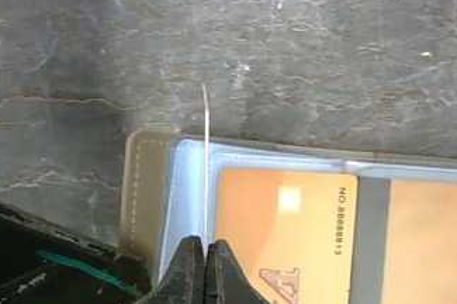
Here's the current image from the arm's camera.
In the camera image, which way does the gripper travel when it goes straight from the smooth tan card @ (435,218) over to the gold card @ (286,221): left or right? Left
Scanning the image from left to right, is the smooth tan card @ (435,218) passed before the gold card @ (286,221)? No
